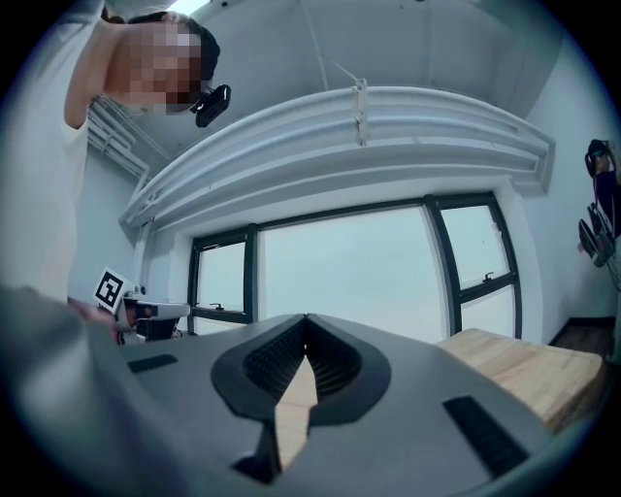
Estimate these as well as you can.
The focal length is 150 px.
How far from the camera would you say the spot at pixel x=284, y=300 is? Answer in cm. Number only.
=> 124.5
What distance separates the spot at pixel x=369, y=177 from the camera? Answer in cm. Number only.
=> 97.0
Check whether the distance from the camera to the spot at pixel x=299, y=188 is below 80 centimetres. Reply YES or NO.
=> NO
